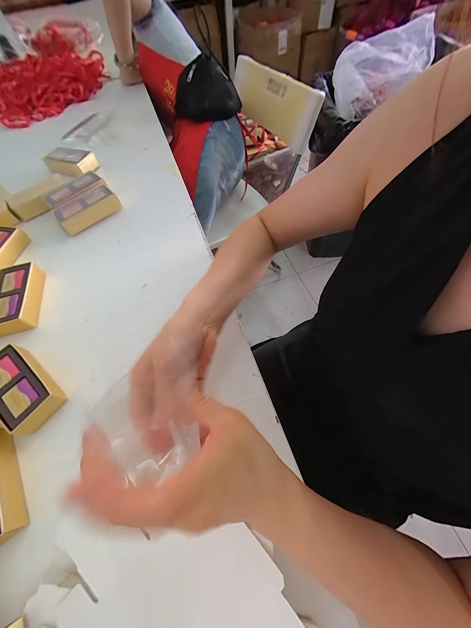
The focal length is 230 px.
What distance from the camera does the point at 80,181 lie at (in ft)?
1.61

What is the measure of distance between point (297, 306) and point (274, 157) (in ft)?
2.41

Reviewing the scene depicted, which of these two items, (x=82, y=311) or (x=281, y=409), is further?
(x=281, y=409)

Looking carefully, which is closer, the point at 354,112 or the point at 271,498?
the point at 271,498

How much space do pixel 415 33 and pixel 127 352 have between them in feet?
4.06

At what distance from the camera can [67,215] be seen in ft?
1.45

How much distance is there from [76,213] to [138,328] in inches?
10.91

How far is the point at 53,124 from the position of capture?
2.328 ft

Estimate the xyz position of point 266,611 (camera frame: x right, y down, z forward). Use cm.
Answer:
(2.5, 24.2, 19.0)

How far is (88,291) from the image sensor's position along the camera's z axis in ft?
1.27

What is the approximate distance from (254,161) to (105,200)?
87.3 cm

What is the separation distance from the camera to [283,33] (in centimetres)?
183.5

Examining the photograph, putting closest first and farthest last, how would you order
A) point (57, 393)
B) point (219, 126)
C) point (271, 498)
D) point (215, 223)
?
1. point (271, 498)
2. point (57, 393)
3. point (219, 126)
4. point (215, 223)

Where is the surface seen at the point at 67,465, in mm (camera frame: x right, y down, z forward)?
(-193, 174, 269)

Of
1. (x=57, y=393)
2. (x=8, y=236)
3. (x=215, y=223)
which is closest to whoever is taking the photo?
(x=57, y=393)

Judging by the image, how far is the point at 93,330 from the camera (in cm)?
35.6

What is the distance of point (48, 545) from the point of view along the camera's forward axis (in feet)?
0.78

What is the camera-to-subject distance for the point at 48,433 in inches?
11.24

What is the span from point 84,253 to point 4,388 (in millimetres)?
247

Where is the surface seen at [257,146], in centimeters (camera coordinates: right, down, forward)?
(10.1, -77.6, 108.1)

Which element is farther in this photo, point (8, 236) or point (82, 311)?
point (8, 236)

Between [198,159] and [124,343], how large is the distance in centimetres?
65.0

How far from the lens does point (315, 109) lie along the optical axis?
623mm
